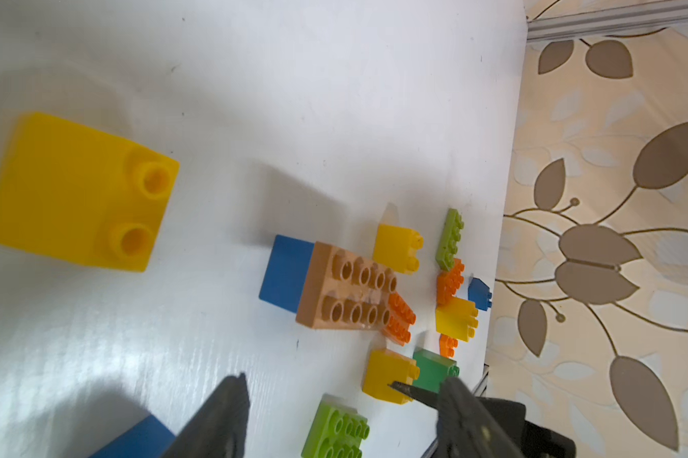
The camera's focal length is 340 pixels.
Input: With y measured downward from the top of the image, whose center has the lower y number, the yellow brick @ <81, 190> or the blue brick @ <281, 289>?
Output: The yellow brick
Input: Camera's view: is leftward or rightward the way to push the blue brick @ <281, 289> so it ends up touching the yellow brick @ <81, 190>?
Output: Leftward
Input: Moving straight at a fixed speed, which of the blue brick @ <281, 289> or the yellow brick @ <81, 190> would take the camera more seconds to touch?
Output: The blue brick
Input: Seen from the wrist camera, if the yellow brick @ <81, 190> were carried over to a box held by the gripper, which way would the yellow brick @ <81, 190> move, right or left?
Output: Right
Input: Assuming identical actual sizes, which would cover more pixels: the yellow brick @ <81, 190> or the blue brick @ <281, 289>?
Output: The yellow brick
